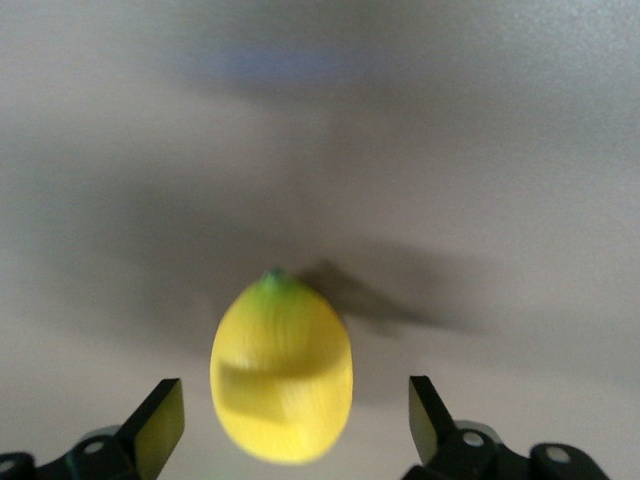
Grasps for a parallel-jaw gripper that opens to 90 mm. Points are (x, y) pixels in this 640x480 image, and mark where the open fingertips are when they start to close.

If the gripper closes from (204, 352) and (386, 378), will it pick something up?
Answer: Yes

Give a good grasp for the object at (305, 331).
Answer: [[199, 318], [381, 397]]

